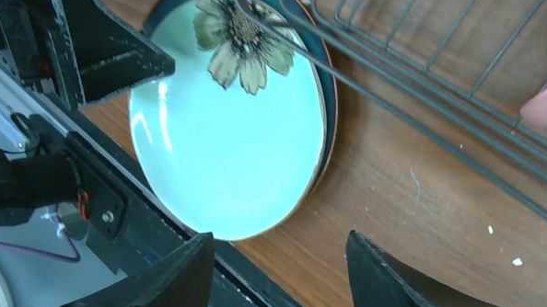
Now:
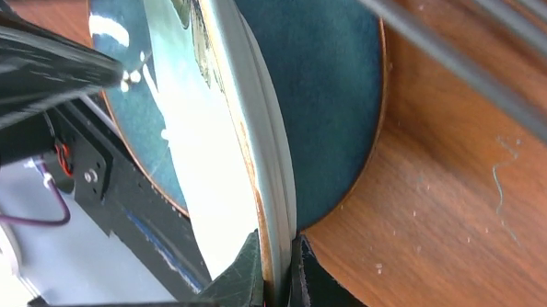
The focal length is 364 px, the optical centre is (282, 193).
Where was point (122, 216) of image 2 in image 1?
[131, 252]
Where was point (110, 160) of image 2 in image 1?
[126, 201]
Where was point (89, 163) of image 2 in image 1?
[107, 206]
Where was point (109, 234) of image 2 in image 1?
[116, 272]
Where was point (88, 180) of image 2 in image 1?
[105, 220]
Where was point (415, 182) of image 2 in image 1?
[364, 185]
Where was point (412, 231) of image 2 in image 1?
[366, 222]
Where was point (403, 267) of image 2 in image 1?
hidden
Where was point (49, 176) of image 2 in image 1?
[62, 226]
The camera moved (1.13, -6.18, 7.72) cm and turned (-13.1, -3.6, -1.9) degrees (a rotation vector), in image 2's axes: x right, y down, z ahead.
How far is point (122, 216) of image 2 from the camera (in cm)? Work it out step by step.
In image 1: (131, 252)
Lens distortion: small
Without the rotation = (131, 252) rotated by (13.1, 3.6, 1.9) degrees = (158, 163)
Disparity in y = 163 - 216 = -53 px
Pixels from centre = 163 - 193 = -30 px
Depth = (focal length × move down - pixels from centre × move ahead) / disparity = (364 × (-6.18) - (-30) × 7.72) / (-53) = (-2249.52 - (-231.6)) / (-53) = -2017.92 / (-53) = 38.1 cm
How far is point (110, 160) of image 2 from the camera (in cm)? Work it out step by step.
In image 1: (126, 201)
Lens distortion: small
Without the rotation = (126, 201) rotated by (13.1, 3.6, 1.9) degrees = (150, 113)
Disparity in y = 113 - 160 = -47 px
Pixels from centre = 113 - 193 = -80 px
Depth = (focal length × move down - pixels from centre × move ahead) / disparity = (364 × (-6.18) - (-80) × 7.72) / (-47) = (-2249.52 - (-617.6)) / (-47) = -1631.92 / (-47) = 34.7 cm
